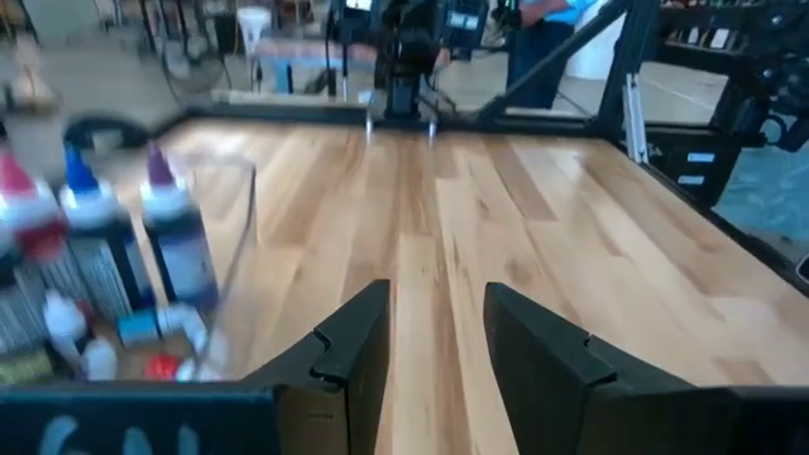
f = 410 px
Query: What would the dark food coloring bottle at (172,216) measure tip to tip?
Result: Somewhere around 11.6 cm.
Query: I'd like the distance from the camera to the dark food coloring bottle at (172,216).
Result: 26.1 cm, roughly.
